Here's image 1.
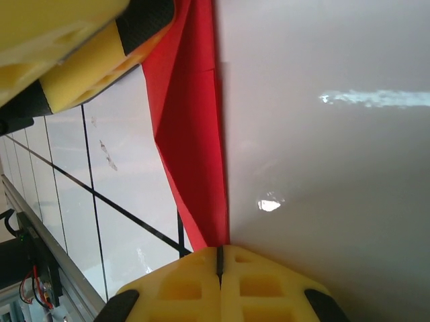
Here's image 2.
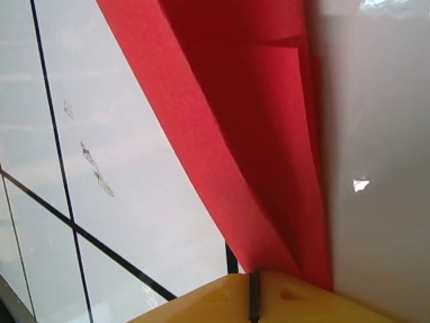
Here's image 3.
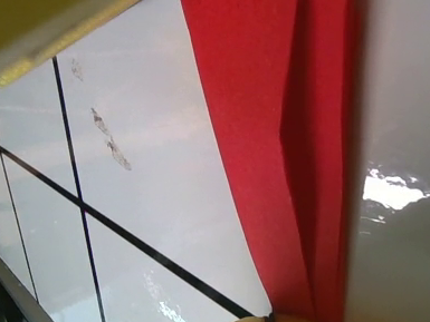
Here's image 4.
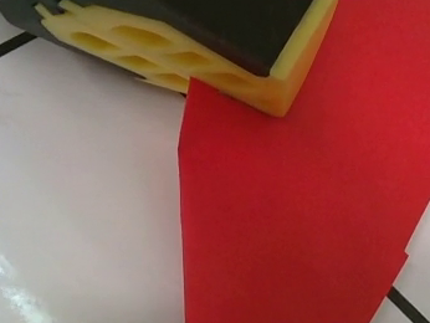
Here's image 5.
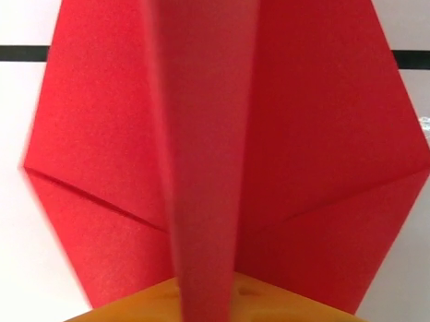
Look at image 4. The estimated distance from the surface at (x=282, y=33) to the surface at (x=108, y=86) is 0.071 metres.
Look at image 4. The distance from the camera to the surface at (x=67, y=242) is 0.125 metres.
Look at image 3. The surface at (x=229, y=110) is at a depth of 0.081 metres.
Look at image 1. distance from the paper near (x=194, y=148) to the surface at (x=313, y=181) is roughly 0.039 metres
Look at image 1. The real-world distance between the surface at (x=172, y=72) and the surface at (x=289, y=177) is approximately 0.050 metres.
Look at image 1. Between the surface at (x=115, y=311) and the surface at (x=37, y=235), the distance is 0.411 metres.
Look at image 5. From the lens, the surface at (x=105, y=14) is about 0.082 metres away.
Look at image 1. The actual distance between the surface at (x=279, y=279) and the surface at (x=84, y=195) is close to 0.178 metres.
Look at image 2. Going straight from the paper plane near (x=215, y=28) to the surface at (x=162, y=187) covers 0.059 metres.
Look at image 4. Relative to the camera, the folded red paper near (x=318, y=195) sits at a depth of 0.140 metres.
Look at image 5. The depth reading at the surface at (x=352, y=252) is 0.086 metres.
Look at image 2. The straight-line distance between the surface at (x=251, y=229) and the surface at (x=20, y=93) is 0.149 metres.
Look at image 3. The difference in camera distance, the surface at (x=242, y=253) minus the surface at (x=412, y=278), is 0.033 metres.
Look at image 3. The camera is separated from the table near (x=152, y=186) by 0.121 metres.
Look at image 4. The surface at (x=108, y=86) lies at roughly 0.148 metres from the camera.
